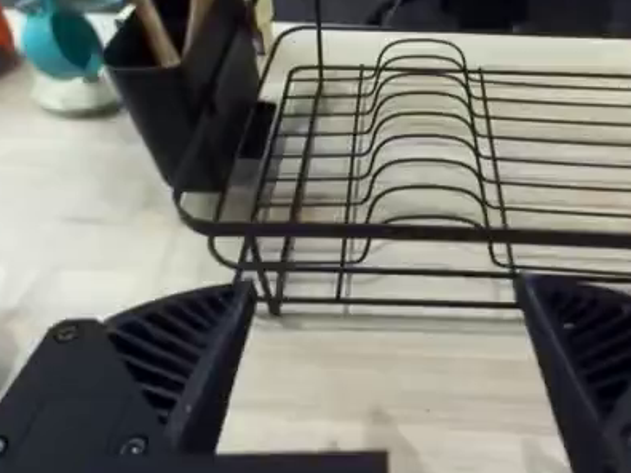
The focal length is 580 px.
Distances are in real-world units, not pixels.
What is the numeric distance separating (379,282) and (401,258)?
0.085ft

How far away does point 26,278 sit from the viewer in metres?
0.407

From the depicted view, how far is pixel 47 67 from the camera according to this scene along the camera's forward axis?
483 mm

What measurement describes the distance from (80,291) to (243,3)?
0.232 meters

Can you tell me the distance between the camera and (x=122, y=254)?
41.6cm

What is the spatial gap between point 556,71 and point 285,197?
0.304m

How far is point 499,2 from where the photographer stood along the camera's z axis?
7.156ft

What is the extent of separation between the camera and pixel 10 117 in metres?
0.540

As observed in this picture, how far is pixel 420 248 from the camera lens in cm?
40.0

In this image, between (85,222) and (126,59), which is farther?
(85,222)

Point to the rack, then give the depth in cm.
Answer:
(532,240), 27.9 cm

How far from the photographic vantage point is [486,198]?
0.428 meters

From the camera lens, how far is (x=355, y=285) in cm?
38.2

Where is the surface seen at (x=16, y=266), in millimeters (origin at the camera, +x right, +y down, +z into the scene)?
(-198, 20, 415)

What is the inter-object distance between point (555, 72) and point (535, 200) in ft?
0.602

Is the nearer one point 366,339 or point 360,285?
point 366,339

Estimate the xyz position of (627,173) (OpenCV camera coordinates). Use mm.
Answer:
(247, -50, 441)

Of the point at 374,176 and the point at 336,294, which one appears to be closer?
the point at 336,294
